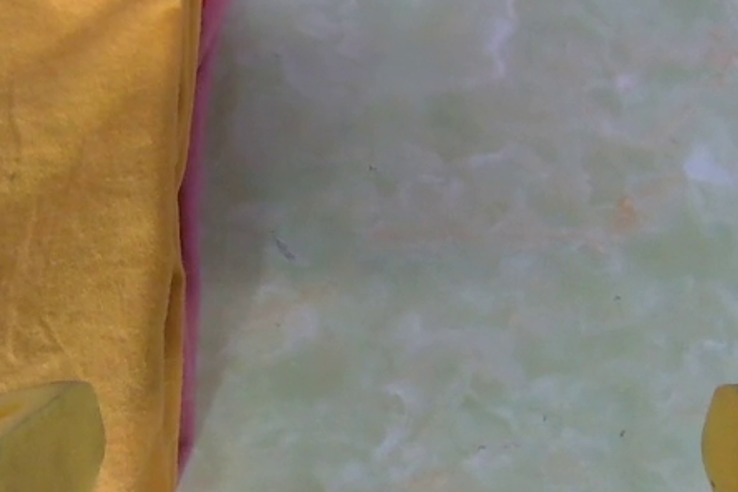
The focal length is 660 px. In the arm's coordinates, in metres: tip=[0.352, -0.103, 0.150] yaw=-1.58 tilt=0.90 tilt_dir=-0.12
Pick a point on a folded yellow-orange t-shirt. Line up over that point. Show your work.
Folded yellow-orange t-shirt: pixel (14, 157)
Spot straight below the gripper: (346, 406)
Offset right in the picture: about -0.094 m
Offset up in the picture: about 0.057 m
Picture right, in the arm's axes = (cos(yaw), sin(yaw)) = (cos(-1.58), sin(-1.58)) = (-0.009, -1.000)
Picture up, in the arm's axes = (-sin(yaw), cos(yaw)) = (1.000, -0.009)
Move = offset right * picture right + offset up * picture up = -0.094 * (-0.009, -1.000) + 0.057 * (1.000, -0.009) = (0.058, 0.093) m
Goal = tip + move = (0.352, -0.103) + (0.058, 0.093) = (0.410, -0.010) m
Length of the move = sqrt(0.058^2 + 0.093^2) = 0.110 m
Lined up before moving (within 0.02 m)? 0.110 >= 0.02, so no
